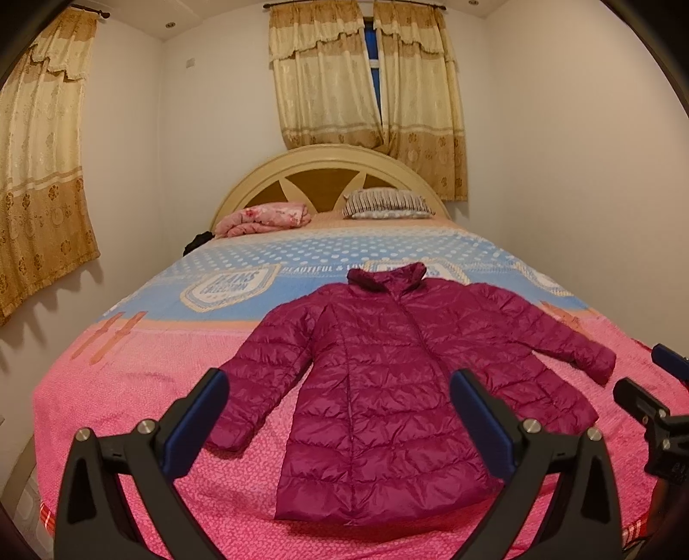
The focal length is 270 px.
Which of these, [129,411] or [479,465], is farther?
[129,411]

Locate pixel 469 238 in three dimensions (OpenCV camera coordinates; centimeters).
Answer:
(62.8, -26.3, 113.2)

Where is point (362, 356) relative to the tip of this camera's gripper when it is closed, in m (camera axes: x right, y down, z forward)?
(0.040, 0.062, 0.274)

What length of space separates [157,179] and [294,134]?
1.304 meters

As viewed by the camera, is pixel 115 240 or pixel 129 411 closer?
pixel 129 411

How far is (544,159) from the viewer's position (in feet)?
4.081

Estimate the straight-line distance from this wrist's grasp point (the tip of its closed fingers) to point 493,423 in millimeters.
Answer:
81

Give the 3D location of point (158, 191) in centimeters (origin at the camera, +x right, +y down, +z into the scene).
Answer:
(-160.4, -92.1, 185.2)

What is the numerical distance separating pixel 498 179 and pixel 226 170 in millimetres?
2301

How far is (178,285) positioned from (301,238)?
650 millimetres

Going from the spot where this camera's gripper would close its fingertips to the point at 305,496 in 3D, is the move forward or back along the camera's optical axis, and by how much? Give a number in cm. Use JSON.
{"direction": "forward", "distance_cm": 8.5}

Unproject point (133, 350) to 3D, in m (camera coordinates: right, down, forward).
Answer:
(-0.476, 0.133, 0.475)

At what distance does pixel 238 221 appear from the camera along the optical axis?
1.471m

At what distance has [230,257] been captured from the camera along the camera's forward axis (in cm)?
108.1

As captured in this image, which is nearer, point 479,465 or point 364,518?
point 364,518

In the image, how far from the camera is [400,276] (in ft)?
2.290

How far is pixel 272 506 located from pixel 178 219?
2.433 metres

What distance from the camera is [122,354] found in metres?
0.458

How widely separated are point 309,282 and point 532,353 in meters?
0.598

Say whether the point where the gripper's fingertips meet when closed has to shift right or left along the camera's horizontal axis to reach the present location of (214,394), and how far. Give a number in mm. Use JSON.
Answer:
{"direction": "left", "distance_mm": 48}

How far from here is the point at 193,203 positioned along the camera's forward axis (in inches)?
77.45

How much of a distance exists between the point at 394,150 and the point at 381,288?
1618mm

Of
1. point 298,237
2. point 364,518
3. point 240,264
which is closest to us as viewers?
point 364,518

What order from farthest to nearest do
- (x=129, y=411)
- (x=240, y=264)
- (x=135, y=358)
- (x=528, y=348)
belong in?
(x=240, y=264)
(x=135, y=358)
(x=528, y=348)
(x=129, y=411)

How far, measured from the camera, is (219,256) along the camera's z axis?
1124mm

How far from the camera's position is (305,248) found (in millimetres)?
1110

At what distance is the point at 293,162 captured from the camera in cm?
179.5
